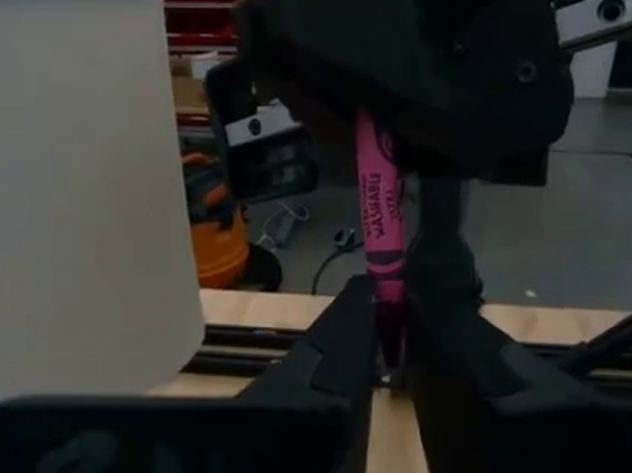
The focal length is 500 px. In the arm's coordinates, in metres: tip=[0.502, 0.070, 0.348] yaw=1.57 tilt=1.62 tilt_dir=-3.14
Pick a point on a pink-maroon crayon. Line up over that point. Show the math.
Pink-maroon crayon: pixel (380, 211)
Spot straight below the gripper: (392, 301)
Gap right in the image ≈ -0.003 m
Gap up in the image ≈ 0.001 m
Image right, in the arm's axes = (cos(yaw), sin(yaw)) = (cos(1.57), sin(1.57)) = (0.001, 1.000)
Image up, in the arm's axes = (-sin(yaw), cos(yaw)) = (-1.000, 0.001)
Move = gap right · image right + gap up · image up = -0.003 · (0.001, 1.000) + 0.001 · (-1.000, 0.001) = (-0.001, -0.003) m
Goal = tip + move = (0.502, 0.070) + (-0.001, -0.003) = (0.501, 0.067) m
Length of the move = √((-0.001)² + (-0.003)²) = 0.003 m
Lined up before moving (within 0.02 m)? 0.003 < 0.02, so yes
